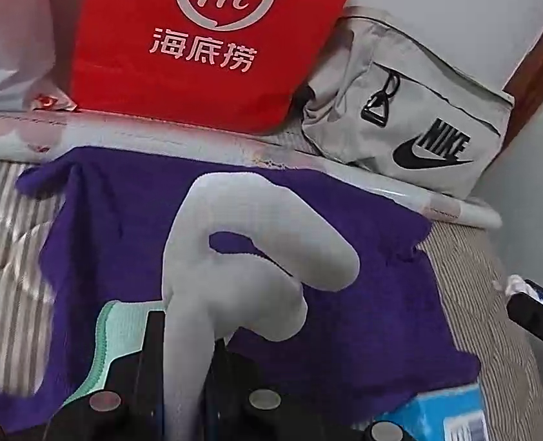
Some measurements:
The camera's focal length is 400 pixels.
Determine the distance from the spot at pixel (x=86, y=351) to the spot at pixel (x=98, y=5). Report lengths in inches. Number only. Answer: 10.5
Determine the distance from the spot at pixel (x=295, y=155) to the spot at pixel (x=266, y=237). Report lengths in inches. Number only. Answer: 11.3
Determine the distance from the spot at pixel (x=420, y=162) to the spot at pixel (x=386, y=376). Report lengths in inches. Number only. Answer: 10.4
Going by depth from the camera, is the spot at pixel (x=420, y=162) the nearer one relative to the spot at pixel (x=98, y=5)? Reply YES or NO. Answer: NO.
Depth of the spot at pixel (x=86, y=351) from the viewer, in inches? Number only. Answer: 7.7
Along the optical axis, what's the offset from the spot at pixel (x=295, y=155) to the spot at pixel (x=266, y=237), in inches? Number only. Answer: -10.9
